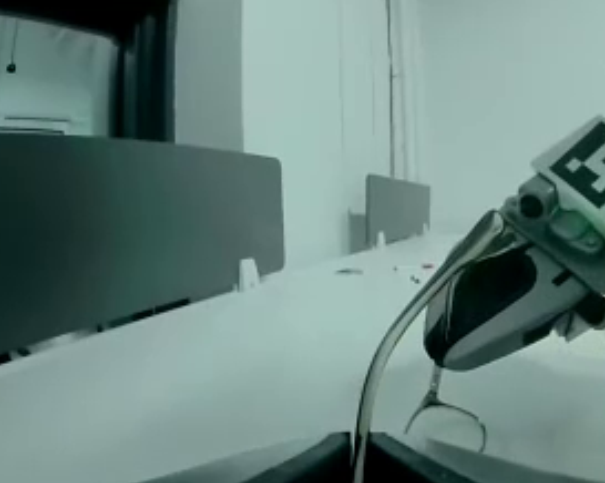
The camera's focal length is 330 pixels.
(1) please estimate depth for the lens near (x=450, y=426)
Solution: roughly 20.5 cm
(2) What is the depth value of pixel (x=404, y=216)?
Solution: roughly 142.1 cm
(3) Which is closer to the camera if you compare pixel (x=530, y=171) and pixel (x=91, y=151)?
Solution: pixel (x=91, y=151)
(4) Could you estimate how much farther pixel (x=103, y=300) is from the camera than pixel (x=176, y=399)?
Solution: roughly 15.9 cm
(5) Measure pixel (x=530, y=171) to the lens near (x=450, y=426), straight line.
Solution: roughly 179.8 cm
